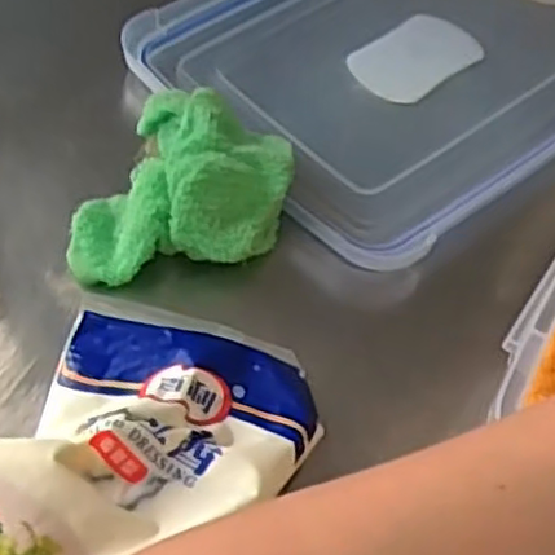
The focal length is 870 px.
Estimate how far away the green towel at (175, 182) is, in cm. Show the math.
Endpoints: (71, 216), (281, 215)
Real size ≈ 11.3 cm
Size in the image = √((281 - 71)² + (216 - 215)²) = 210 px
Distance from the camera = focal length · real size / size in the image = 870 · 11.3 / 210 = 46.8 cm
